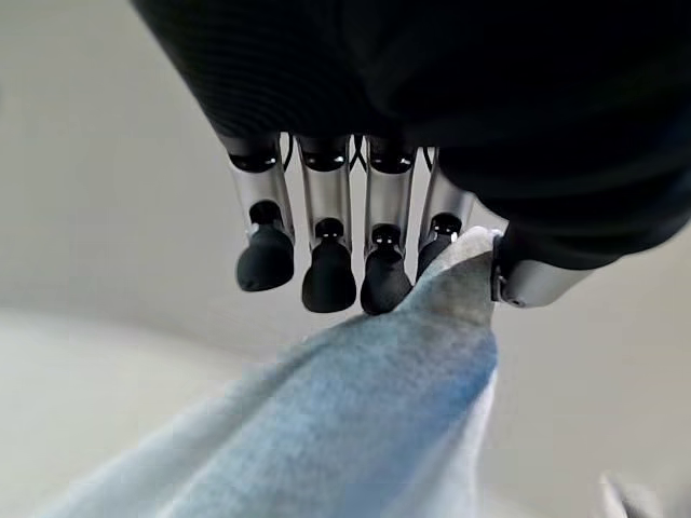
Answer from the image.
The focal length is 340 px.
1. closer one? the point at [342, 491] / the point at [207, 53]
The point at [207, 53].
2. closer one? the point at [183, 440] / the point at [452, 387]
The point at [452, 387].
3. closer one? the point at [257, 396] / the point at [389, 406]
The point at [389, 406].
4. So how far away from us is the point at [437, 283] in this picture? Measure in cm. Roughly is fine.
12 centimetres.
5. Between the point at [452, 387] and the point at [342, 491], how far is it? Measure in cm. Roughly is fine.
5 centimetres.
